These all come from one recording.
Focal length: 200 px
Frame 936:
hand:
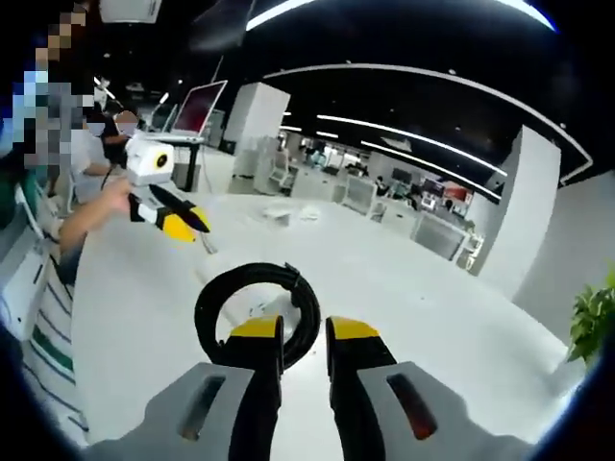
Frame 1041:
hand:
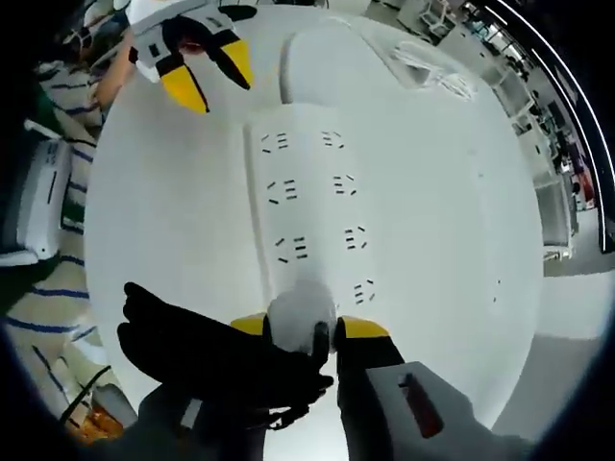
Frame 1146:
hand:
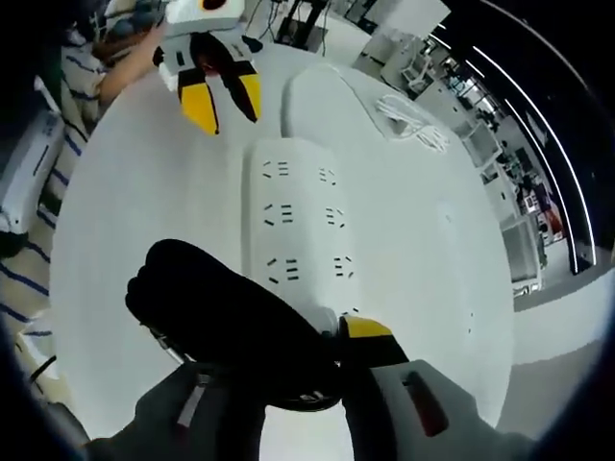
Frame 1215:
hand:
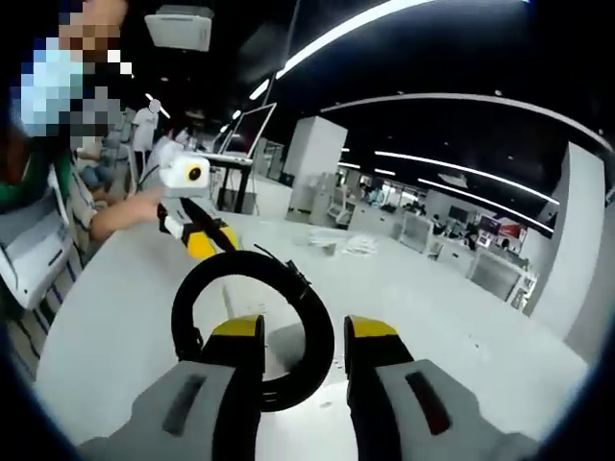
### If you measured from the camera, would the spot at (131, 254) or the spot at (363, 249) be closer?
Between the spot at (131, 254) and the spot at (363, 249), the one closer to the camera is the spot at (131, 254).

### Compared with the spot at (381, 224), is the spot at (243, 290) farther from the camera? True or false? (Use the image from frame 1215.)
false

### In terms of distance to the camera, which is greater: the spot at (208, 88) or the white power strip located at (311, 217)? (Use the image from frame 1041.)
Between the white power strip located at (311, 217) and the spot at (208, 88), the one that lies farther from the camera is the spot at (208, 88).

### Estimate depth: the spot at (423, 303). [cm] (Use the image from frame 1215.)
As far as I can tell, the spot at (423, 303) is 38cm from the camera.

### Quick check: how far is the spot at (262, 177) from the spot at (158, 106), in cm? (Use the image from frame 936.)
The Euclidean distance from the spot at (262, 177) to the spot at (158, 106) measures 370cm.

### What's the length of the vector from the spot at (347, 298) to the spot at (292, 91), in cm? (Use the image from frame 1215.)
Going straight from the spot at (347, 298) to the spot at (292, 91) covers 467cm.

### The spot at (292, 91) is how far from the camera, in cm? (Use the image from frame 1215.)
The range from the camera to the spot at (292, 91) is 375cm.

